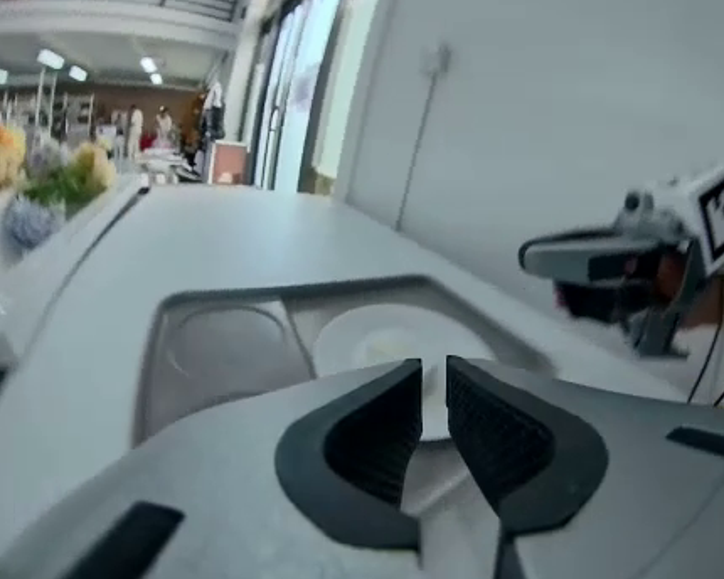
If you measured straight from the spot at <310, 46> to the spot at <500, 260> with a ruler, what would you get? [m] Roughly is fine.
2.77
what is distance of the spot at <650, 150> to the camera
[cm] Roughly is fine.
23
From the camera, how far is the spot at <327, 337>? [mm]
234
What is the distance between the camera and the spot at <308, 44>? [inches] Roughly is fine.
73
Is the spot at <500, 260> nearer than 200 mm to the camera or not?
no
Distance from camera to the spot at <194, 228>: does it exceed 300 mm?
yes
